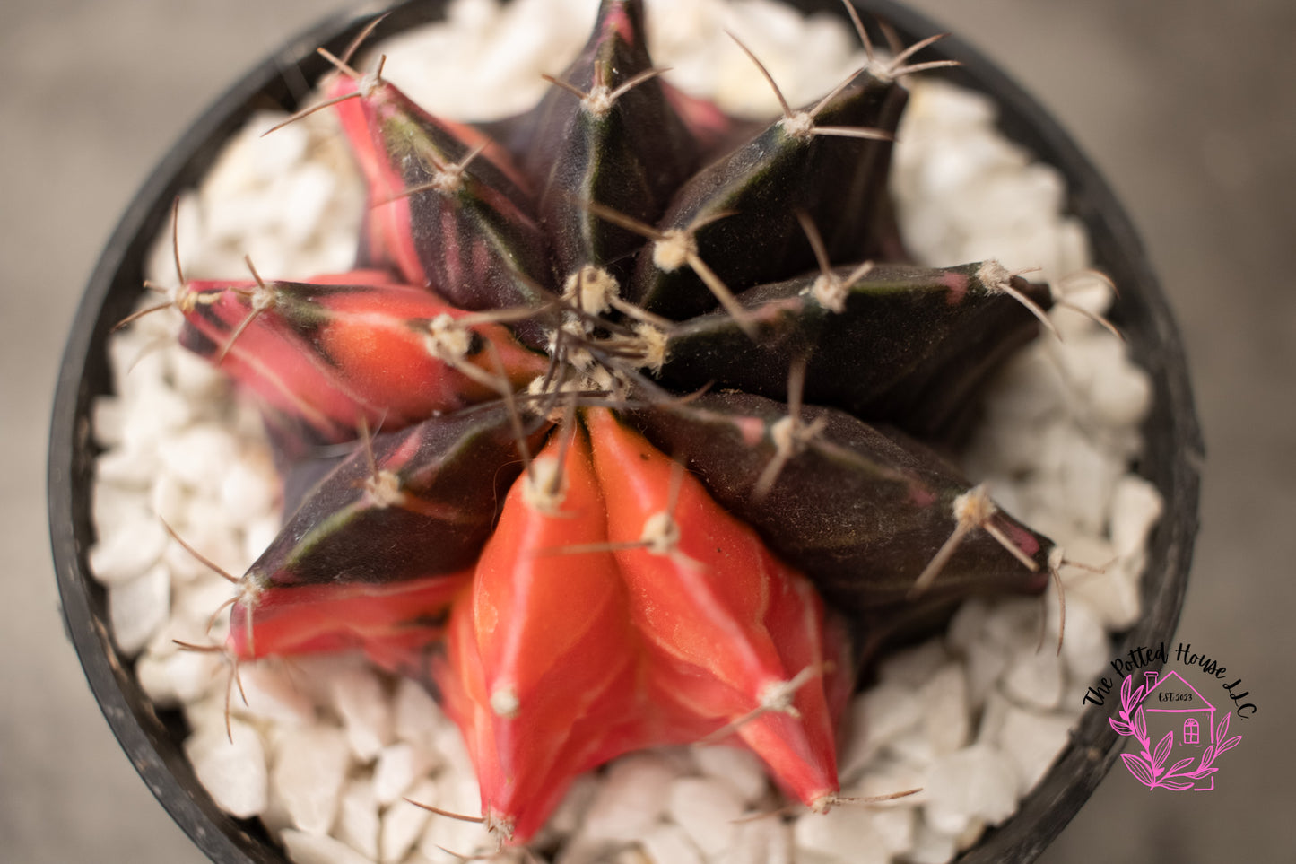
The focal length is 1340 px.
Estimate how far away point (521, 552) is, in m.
0.075
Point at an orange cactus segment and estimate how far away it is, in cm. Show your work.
Location: (546, 648)
Edge pixels: (523, 838), (577, 430)
Apparent span = sqrt((577 - 523)^2 + (838 - 430)^2) = 412 px
True span ≈ 2.4 cm
Distance = focal length * true span / apparent span = 1340 * 2.4 / 412 = 7.8 cm
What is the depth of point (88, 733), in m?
0.136
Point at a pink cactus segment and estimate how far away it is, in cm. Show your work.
Location: (719, 611)
Edge pixels: (595, 413), (832, 794)
Apparent span = sqrt((832 - 595)^2 + (794 - 413)^2) = 449 px
True span ≈ 2.6 cm
Distance = focal length * true span / apparent span = 1340 * 2.6 / 449 = 7.8 cm
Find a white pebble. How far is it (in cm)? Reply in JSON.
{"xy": [311, 776], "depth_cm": 9.2}
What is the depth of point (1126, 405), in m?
0.102
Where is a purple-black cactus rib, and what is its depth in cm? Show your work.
Location: (847, 505)
Edge pixels: (637, 412), (1037, 590)
Apparent span = sqrt((1037 - 637)^2 + (590 - 412)^2) = 438 px
True span ≈ 2.5 cm
Distance = focal length * true span / apparent span = 1340 * 2.5 / 438 = 7.6 cm
